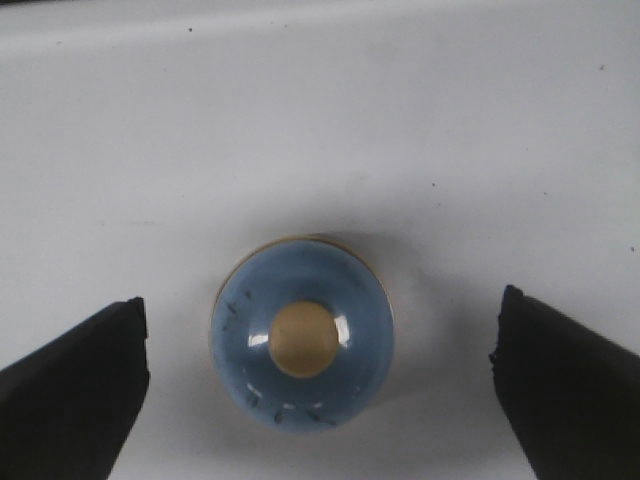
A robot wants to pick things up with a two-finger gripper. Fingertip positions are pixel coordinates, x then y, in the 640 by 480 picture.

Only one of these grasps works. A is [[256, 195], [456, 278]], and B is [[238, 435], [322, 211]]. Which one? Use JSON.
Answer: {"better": "B", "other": "slips"}

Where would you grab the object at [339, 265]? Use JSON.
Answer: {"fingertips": [[188, 325], [419, 329]]}

